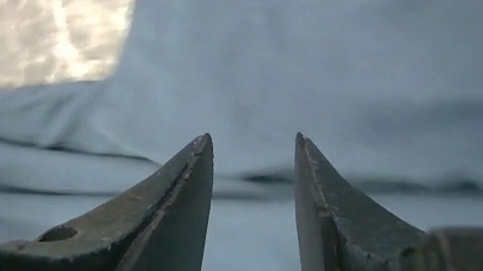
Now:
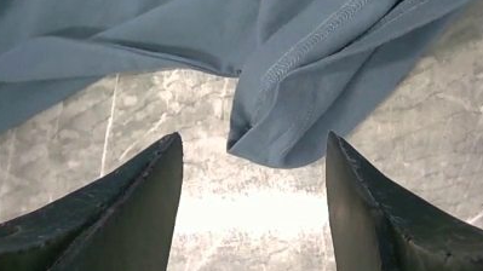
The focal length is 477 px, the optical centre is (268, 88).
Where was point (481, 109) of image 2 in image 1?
out of view
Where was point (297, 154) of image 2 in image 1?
out of view
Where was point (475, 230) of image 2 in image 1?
on the gripper
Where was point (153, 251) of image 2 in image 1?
on the gripper
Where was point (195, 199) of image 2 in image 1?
out of view
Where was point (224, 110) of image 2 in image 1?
out of view
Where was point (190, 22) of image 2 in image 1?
out of view
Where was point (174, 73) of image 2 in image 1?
out of view
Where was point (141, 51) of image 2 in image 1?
out of view
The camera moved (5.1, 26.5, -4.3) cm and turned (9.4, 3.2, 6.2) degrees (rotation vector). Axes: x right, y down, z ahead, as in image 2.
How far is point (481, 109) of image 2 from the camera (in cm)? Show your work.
In image 1: out of view, so can't triangulate
Depth: about 23.6 cm
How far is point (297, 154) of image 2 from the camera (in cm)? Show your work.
In image 1: out of view, so can't triangulate
Depth: about 25.8 cm
